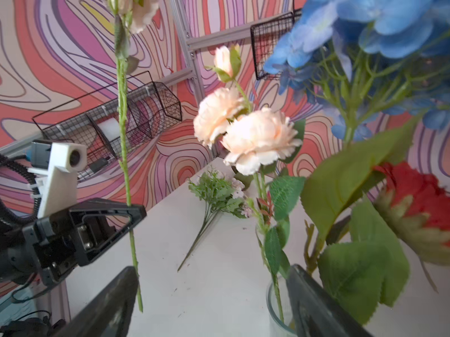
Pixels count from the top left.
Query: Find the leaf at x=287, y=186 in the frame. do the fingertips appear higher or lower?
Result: lower
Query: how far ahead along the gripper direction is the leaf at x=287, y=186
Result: about 8.0 centimetres
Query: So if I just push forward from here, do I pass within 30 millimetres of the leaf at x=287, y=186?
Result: no
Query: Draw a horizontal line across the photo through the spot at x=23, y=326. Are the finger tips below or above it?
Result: above
